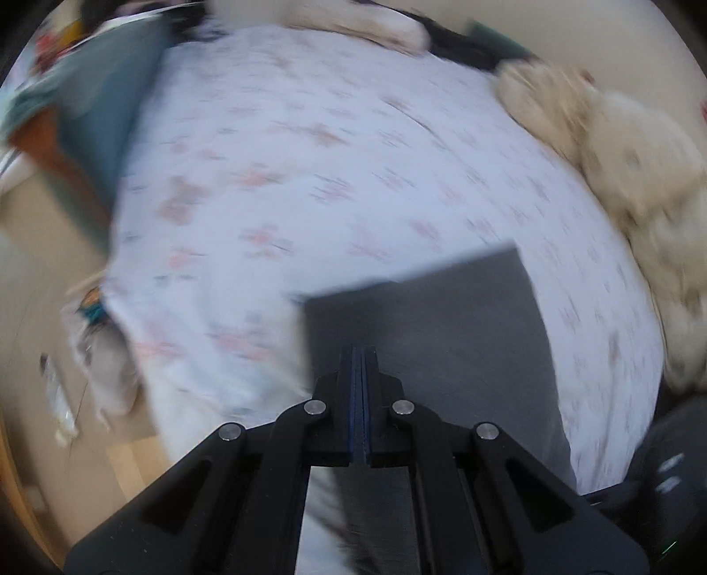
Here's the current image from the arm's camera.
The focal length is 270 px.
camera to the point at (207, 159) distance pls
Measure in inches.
That's 10.4 in.
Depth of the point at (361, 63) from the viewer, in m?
0.517 m.
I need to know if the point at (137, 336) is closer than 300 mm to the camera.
yes
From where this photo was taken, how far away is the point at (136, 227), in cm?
Roughly 21.3 cm from the viewpoint.
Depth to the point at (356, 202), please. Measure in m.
It's 0.280 m away.
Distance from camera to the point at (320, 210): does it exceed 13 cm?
yes
